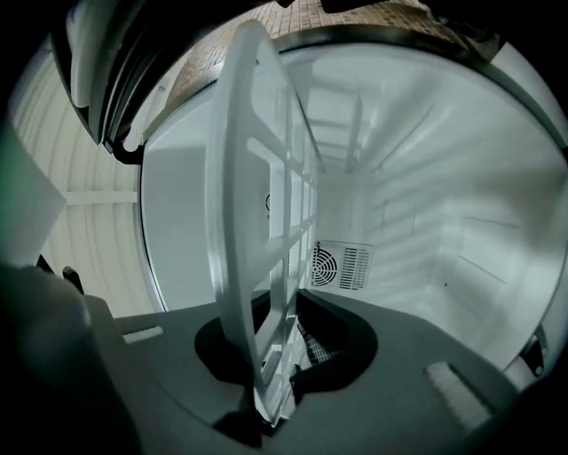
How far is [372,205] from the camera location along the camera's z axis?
21.8 centimetres

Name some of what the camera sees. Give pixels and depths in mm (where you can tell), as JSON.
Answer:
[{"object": "shelf", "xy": [235, 205]}, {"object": "fan vent", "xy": [342, 266], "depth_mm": 244}]

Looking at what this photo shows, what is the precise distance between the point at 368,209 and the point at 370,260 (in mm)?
97

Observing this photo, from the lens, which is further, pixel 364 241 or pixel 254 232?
pixel 254 232

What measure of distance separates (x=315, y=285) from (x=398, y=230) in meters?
0.196

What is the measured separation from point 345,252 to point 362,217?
7.3 centimetres

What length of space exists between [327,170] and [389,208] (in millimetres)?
135

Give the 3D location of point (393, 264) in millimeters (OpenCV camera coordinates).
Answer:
(207, 74, 211)

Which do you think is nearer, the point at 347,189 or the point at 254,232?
the point at 347,189

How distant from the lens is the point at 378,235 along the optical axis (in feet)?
0.713

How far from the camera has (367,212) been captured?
0.221 m

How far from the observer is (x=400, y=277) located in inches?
8.13

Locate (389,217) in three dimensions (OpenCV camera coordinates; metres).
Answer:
(0.189, -0.016, 0.209)

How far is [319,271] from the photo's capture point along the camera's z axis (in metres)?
0.257

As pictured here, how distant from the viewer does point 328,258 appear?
249 millimetres

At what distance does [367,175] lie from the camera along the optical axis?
21.3 centimetres

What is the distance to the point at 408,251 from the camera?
197 mm
